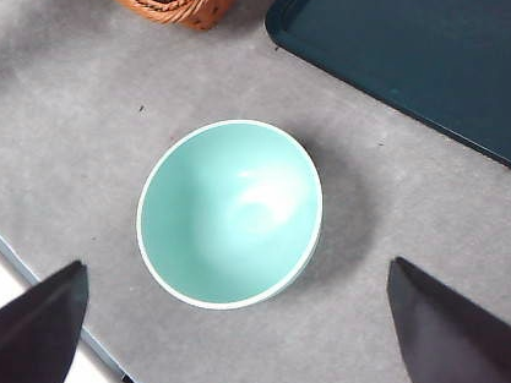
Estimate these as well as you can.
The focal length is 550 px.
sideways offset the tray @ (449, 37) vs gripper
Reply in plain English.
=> Around 15.0 cm right.
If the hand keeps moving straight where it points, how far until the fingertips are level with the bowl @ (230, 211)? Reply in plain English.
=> 23.9 cm.
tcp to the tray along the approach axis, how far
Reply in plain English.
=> Still 29.1 cm.
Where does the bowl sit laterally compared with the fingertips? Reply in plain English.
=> 0.5 cm left or so.
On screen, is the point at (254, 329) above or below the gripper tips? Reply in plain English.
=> In the photo, the point at (254, 329) is below the gripper tips.
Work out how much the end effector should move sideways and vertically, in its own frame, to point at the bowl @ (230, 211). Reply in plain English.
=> It's 0.5 cm left and 11.1 cm down.
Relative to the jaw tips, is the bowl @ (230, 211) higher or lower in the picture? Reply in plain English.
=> In the picture, the bowl @ (230, 211) appears higher than the jaw tips.
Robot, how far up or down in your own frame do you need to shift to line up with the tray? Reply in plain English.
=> A correction of 0.1 cm up.
